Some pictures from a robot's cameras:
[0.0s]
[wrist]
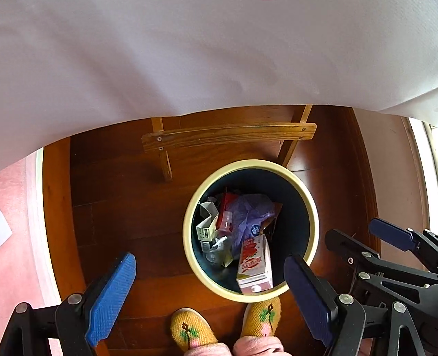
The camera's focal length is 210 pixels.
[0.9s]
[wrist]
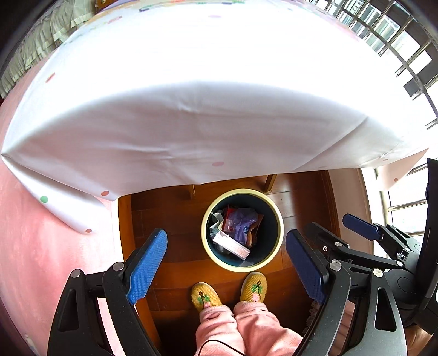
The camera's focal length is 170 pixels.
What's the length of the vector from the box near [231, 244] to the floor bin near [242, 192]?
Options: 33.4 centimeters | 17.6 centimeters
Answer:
17.6 centimeters
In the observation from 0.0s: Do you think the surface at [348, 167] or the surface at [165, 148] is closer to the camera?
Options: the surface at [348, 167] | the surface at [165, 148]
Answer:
the surface at [165, 148]
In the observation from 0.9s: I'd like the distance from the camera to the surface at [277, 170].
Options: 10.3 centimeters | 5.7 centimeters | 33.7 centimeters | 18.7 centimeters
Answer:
18.7 centimeters
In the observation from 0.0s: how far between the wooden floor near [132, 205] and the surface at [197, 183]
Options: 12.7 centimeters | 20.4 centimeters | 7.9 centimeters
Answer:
20.4 centimeters
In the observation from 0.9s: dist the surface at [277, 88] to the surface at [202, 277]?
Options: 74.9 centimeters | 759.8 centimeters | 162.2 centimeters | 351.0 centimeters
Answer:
74.9 centimeters
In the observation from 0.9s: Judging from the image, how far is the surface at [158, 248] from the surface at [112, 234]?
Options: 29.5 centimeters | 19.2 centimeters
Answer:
29.5 centimeters
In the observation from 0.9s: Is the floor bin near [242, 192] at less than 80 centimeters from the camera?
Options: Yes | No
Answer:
Yes
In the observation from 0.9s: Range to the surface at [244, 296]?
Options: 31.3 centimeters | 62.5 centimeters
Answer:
62.5 centimeters
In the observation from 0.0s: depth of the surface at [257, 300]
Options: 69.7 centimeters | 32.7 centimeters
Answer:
32.7 centimeters
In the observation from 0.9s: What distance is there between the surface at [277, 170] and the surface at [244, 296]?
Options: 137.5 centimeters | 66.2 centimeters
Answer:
66.2 centimeters
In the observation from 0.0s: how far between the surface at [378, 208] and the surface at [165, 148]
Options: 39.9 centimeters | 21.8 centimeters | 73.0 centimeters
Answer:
73.0 centimeters
